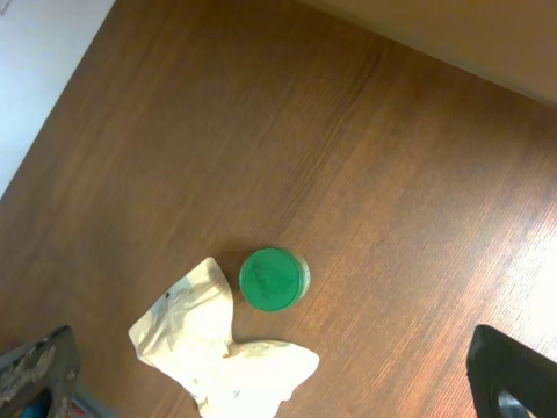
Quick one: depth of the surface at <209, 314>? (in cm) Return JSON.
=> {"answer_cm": 45.8}
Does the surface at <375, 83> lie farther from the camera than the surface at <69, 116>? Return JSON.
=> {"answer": false}
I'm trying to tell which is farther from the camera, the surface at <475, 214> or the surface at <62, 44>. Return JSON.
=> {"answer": "surface at <62, 44>"}
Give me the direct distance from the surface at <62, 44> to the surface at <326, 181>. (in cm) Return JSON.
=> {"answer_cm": 43.6}
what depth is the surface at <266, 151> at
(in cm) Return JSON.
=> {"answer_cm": 50.2}
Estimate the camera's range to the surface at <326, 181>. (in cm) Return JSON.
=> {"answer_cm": 48.0}
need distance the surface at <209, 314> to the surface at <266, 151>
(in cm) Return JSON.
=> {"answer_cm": 22.0}
